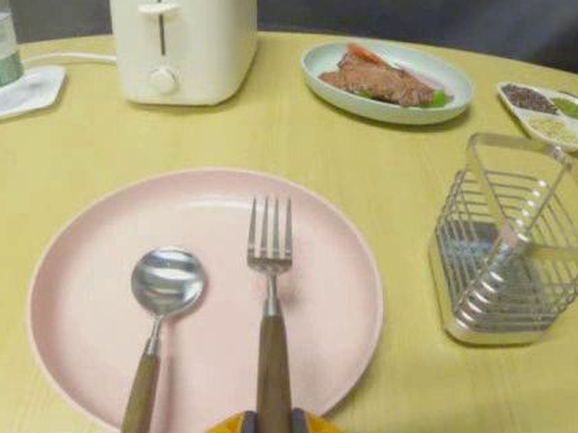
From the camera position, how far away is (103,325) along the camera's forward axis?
240mm

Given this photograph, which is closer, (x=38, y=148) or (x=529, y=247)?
(x=529, y=247)

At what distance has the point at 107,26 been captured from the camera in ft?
2.409

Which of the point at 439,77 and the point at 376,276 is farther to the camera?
the point at 439,77

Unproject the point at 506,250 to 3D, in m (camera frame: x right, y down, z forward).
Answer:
(0.107, 0.018, 0.201)

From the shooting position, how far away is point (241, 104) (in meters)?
0.461

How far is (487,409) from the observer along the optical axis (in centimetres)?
21.5

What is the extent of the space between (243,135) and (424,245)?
204 mm

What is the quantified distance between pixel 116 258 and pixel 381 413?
196 millimetres

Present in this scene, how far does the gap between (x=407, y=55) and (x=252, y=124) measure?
0.913 feet

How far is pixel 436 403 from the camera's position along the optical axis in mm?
219

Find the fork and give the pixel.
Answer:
[271, 318]

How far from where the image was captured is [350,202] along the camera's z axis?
349mm

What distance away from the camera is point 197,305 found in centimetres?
25.7

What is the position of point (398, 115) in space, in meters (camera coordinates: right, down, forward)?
(0.108, -0.116, 0.427)

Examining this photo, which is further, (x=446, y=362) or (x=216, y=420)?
(x=446, y=362)

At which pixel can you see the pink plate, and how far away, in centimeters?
[105,335], 23.6 centimeters

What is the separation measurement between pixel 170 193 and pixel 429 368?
21.8cm

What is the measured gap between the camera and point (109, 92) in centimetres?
47.6
